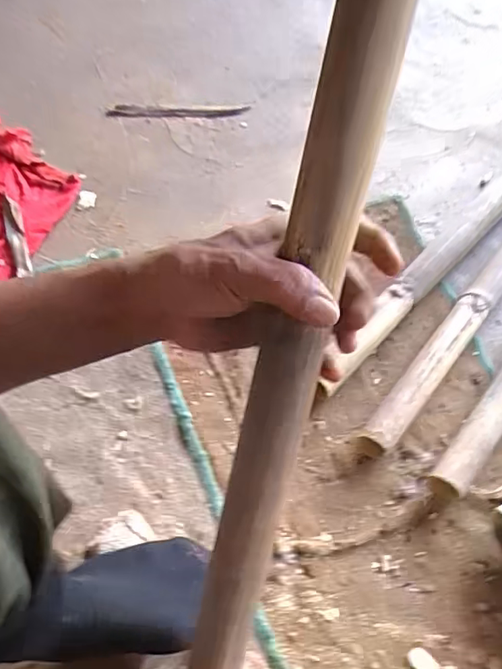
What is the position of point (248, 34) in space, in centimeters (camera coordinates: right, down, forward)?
(0.7, -49.0, 106.8)

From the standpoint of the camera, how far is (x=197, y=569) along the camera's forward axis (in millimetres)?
477

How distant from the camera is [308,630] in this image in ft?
1.682

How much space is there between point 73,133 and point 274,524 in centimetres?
76.3

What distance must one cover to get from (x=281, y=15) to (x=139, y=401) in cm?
78.1

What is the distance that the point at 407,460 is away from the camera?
61.7 centimetres

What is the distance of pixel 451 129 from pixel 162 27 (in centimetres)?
52.5

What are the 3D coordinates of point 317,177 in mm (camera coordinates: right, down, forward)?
(42, -84, 339)

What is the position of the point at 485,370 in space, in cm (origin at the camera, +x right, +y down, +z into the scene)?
(32.1, 6.0, 69.2)

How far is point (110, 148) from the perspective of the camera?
91.4 cm

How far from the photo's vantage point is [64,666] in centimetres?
49.4

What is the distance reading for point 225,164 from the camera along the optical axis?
89.9cm

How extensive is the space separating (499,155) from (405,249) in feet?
0.891

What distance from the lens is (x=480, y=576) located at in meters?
0.540

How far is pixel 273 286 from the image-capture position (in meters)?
0.317

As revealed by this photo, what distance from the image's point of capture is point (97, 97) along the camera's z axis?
0.991 meters
